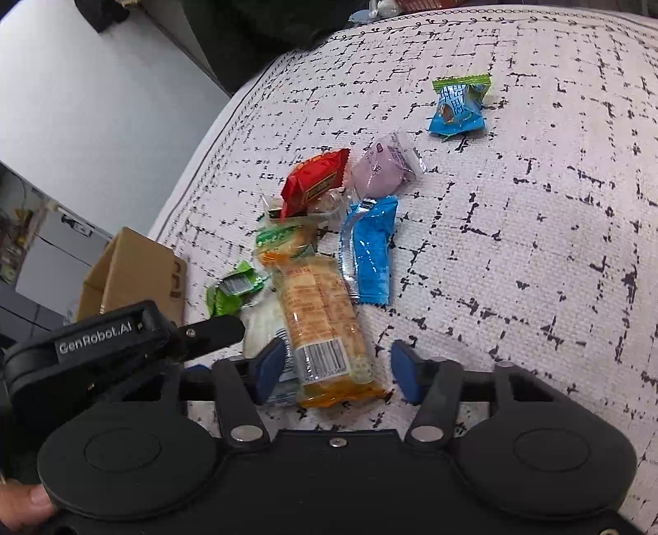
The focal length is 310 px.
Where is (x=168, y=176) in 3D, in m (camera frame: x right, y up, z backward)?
(-0.792, 0.442, -1.233)

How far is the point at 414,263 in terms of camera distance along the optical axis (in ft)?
0.566

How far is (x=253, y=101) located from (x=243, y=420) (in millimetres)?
483

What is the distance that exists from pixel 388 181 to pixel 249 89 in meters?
0.419

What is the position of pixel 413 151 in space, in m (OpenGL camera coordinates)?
(0.050, 0.079, -0.187)

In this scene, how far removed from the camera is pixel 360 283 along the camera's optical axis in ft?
0.582

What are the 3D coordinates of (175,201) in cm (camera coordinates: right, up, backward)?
(-26.2, 11.2, -43.6)

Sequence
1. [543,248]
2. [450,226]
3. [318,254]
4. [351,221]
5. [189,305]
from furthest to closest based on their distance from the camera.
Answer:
1. [189,305]
2. [318,254]
3. [351,221]
4. [450,226]
5. [543,248]

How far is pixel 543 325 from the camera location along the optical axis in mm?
120

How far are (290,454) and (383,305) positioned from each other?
4.99 inches

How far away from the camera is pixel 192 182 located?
1.403 feet

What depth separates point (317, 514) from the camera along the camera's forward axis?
37 mm

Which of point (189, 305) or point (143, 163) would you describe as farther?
point (143, 163)

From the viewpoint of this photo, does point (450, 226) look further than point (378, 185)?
No

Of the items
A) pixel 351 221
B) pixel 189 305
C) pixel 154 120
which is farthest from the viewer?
pixel 154 120

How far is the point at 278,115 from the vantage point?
0.358 metres

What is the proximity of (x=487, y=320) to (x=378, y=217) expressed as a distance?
0.086m

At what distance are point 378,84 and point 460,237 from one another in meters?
0.207

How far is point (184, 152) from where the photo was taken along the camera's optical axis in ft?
4.146

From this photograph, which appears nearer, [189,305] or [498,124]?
[498,124]

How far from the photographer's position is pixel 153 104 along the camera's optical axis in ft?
3.485

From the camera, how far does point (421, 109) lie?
0.229 meters

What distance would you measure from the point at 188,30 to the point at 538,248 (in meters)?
1.545
